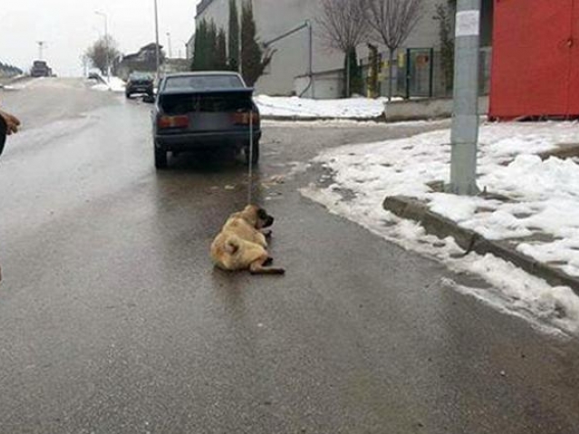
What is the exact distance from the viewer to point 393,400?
12.7 ft

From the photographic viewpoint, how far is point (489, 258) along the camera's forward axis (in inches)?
253

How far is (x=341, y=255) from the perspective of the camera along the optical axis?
6.97m

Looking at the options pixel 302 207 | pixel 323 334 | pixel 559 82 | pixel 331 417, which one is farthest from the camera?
pixel 559 82

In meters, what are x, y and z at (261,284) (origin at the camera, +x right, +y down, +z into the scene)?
(-0.23, 0.56, 6.08)

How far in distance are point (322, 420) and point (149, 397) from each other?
95 cm

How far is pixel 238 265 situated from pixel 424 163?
611 centimetres

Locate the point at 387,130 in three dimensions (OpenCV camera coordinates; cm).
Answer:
(265, -236, 2013)

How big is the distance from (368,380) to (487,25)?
26345 mm

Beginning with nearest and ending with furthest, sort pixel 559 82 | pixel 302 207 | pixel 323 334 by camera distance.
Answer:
pixel 323 334
pixel 302 207
pixel 559 82

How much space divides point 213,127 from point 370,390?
884 centimetres

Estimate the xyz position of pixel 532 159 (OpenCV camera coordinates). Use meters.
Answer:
(3.35, -0.80, 10.35)

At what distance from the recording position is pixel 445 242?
7.21m

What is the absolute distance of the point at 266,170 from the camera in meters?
12.9

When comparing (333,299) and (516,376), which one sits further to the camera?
(333,299)

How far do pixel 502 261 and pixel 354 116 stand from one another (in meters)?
20.5

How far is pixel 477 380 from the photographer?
13.6 ft

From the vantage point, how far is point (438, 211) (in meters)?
7.82

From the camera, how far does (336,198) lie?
32.8 feet

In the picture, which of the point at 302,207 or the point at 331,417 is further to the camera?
the point at 302,207

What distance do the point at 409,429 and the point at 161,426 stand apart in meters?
1.20

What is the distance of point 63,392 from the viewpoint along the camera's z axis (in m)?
3.96

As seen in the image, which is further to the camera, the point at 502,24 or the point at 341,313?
the point at 502,24
